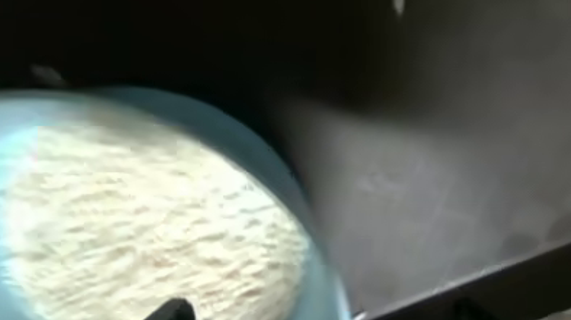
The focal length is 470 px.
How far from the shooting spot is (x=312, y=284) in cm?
14.1

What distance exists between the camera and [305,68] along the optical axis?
0.13 meters

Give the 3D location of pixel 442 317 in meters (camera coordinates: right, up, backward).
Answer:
(0.052, -0.052, -0.152)

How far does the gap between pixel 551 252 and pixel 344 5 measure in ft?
0.33

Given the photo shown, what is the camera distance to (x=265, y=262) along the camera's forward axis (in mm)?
145

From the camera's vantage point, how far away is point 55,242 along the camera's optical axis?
14.7 centimetres

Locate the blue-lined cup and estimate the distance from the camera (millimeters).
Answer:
(144, 242), 146 millimeters

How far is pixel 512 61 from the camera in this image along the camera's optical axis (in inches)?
4.77

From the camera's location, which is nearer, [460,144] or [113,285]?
[460,144]

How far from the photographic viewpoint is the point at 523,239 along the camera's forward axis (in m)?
0.14

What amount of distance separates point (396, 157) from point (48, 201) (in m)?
0.10

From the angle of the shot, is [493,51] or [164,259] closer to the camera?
[493,51]

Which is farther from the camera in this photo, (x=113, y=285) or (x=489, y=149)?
(x=113, y=285)

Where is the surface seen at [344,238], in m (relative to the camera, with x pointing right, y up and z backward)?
(0.019, -0.025, -0.148)

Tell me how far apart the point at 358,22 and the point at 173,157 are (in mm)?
62

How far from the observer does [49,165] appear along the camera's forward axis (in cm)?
13.6

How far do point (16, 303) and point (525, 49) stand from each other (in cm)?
16.5

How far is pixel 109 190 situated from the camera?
139 mm
